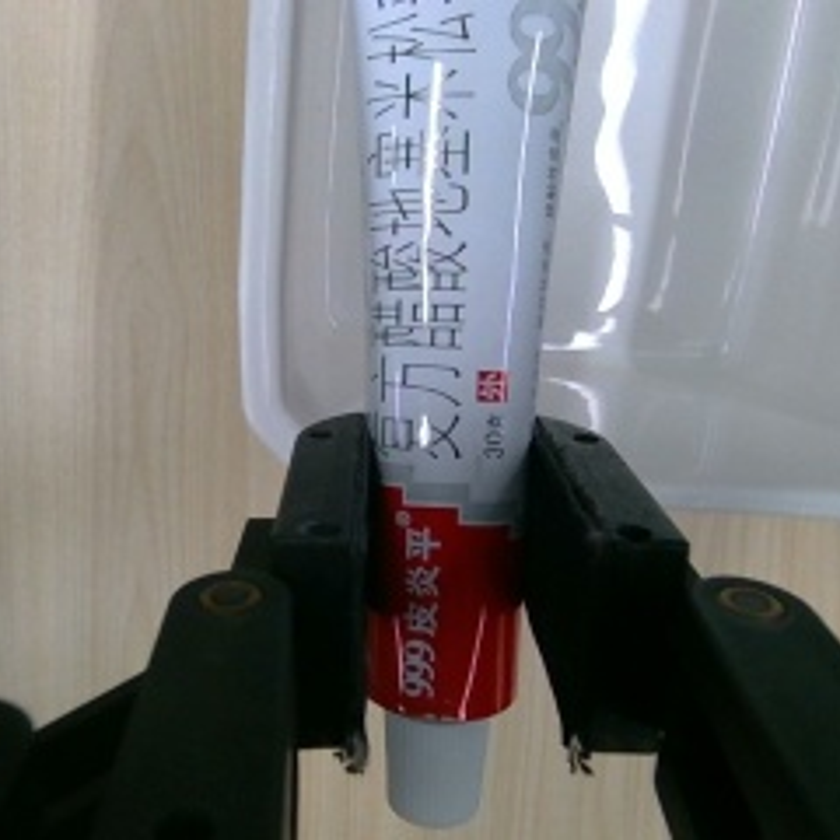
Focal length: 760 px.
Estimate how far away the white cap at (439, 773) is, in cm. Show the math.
Physical span ≈ 1.2 cm
Edges: (389, 769), (480, 777)
Span in the image = sqrt((480 - 389)^2 + (777 - 769)^2) = 91 px
Depth = focal length * physical span / span in the image = 760 * 1.2 / 91 = 10.0 cm
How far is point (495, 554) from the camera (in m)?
0.093
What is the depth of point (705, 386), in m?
0.280
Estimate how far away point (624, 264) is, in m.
0.264
